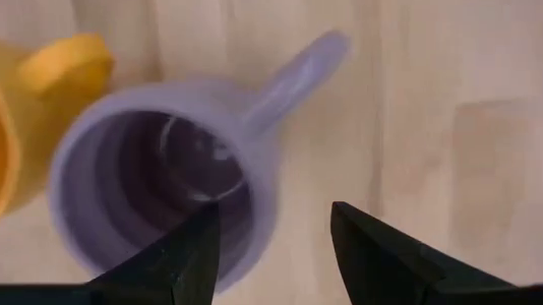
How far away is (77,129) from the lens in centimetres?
10.5

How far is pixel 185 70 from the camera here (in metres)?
0.204

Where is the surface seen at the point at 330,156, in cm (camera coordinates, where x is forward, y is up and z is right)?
(21.6, -0.2, 3.8)

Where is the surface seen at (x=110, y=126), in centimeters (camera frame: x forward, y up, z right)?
(12.5, 1.0, -6.3)

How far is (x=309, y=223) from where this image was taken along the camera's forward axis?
0.741ft

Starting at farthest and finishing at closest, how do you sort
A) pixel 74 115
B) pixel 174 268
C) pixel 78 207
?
pixel 74 115 > pixel 78 207 > pixel 174 268

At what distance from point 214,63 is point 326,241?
5.52 inches

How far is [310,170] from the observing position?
0.218 meters

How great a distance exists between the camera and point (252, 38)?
20.1 centimetres

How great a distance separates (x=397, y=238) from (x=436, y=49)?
0.536ft

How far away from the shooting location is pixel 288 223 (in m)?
0.226

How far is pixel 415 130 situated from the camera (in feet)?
0.700

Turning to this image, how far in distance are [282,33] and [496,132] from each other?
147 millimetres

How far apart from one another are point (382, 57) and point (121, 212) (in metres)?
0.170

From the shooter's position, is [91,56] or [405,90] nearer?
[91,56]

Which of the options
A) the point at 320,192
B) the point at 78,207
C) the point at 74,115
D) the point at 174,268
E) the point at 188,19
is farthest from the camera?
the point at 320,192

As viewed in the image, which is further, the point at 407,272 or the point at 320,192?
the point at 320,192

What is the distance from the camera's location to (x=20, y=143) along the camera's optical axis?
117mm

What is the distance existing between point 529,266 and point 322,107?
17.9 cm

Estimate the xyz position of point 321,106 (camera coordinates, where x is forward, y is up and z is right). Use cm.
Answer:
(21.0, 2.9, 3.1)

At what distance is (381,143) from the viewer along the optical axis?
21.5 centimetres

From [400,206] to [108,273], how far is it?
0.202m
